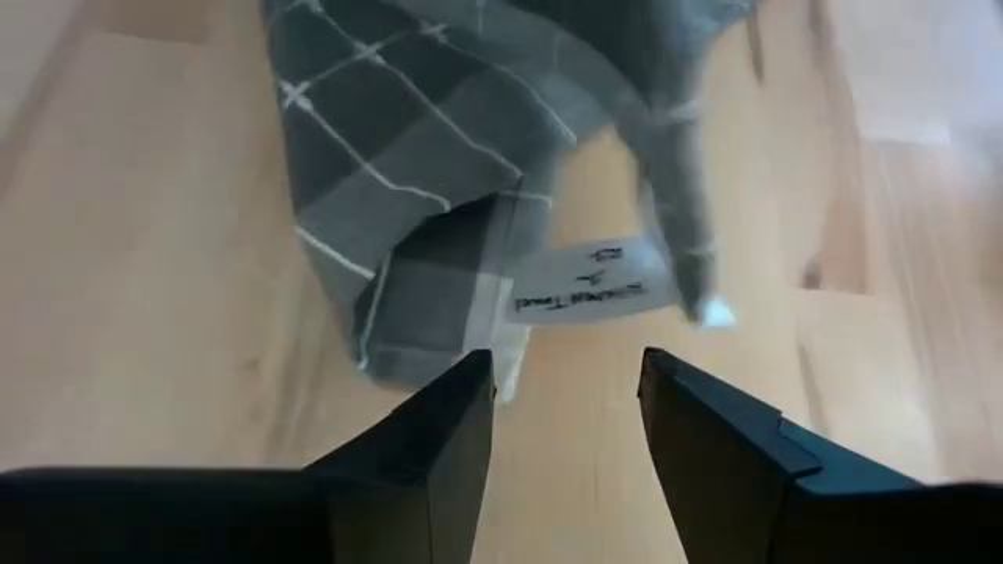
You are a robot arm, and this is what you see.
the white label located at (597, 281) measured width: 2.8cm
d(the cloth located at (481, 60), the white label located at (597, 281)): 9.7cm
the white label located at (597, 281) actual length: 5.7cm
the cloth located at (481, 60) depth (from camera): 19.6cm
